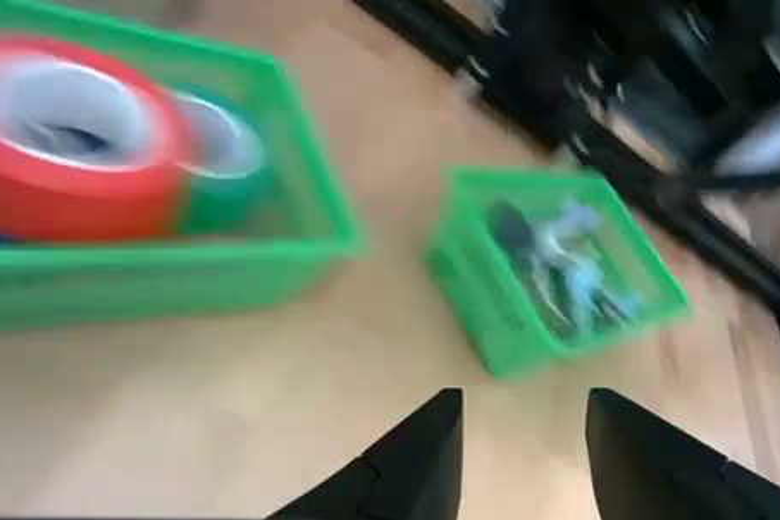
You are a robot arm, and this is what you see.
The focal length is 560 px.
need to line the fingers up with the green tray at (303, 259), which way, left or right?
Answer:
Left.
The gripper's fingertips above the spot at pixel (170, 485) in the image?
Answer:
Yes.
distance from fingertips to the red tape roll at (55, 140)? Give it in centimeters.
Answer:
My estimate: 15.3 centimeters.
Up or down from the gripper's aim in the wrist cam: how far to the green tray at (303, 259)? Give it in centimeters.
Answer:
Nudge it 0.3 centimeters up.
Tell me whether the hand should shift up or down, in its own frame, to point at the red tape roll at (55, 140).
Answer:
The gripper should go up.
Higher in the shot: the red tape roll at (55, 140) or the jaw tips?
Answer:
In the shot, the red tape roll at (55, 140) appears higher than the jaw tips.
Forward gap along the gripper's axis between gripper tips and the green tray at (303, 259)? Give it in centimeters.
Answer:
11.1 centimeters along the approach axis.
